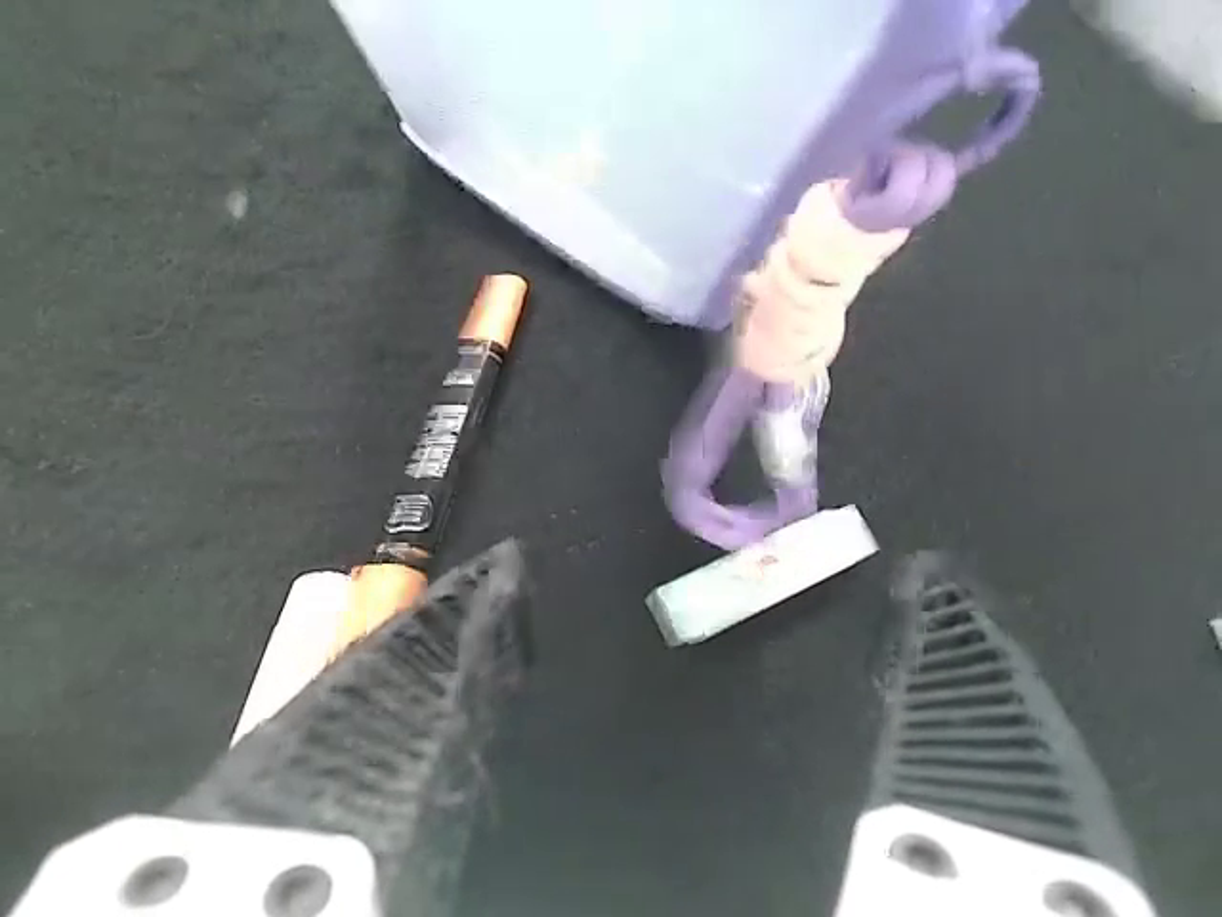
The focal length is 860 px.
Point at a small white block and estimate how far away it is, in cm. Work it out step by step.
Position in the image: (764, 575)
Endpoints: (658, 624), (867, 526)
Span in pixels = √((867 - 658)² + (624 - 526)²) = 231 px
True span ≈ 6.8 cm
Distance from the camera = focal length × true span / span in pixels = 860 × 6.8 / 231 = 25.3 cm
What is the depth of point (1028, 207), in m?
0.32
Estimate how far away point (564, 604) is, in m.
0.24
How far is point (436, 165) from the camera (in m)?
0.28
